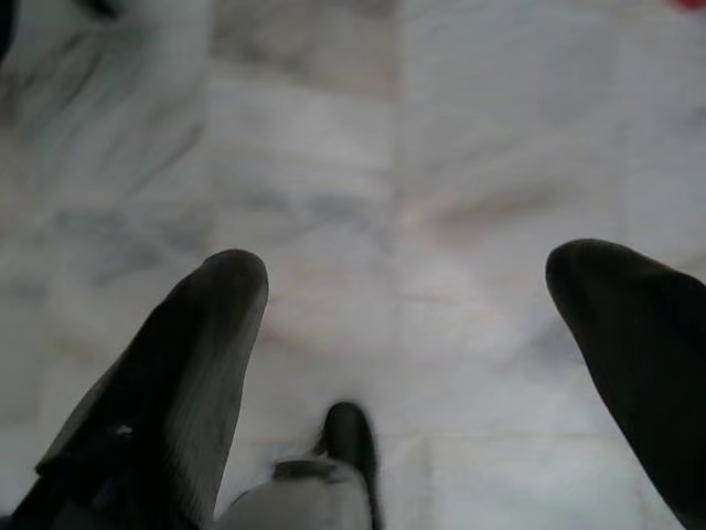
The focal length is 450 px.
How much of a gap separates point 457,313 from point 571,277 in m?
0.544

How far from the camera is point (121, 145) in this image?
811 mm

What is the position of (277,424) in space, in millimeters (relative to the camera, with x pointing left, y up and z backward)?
(110, -233, -630)

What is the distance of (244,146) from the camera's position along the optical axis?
2.497 ft

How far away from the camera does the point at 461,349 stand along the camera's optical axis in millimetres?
618

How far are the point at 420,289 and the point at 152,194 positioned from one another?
0.498m

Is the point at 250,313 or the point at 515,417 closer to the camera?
the point at 250,313

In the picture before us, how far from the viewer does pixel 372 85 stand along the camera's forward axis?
0.740 metres

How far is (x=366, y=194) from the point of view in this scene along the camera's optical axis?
2.199 ft

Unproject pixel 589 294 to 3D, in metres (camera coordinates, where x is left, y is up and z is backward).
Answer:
(-0.046, -0.007, -0.088)

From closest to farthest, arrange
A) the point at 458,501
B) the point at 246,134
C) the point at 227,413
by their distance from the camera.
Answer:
the point at 227,413
the point at 458,501
the point at 246,134

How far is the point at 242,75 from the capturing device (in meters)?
0.794

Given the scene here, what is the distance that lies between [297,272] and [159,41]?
20.91 inches

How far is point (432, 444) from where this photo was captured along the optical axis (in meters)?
0.605

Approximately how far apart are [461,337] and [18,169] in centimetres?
84.6

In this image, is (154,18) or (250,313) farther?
(154,18)

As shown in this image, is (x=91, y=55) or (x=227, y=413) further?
(x=91, y=55)

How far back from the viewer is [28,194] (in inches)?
32.33

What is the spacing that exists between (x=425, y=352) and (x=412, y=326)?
0.132ft

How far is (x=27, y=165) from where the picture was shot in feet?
2.718

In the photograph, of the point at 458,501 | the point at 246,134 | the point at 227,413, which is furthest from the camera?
the point at 246,134

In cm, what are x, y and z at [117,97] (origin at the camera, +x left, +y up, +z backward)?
(43.9, 29.7, -82.4)

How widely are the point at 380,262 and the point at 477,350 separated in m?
0.181
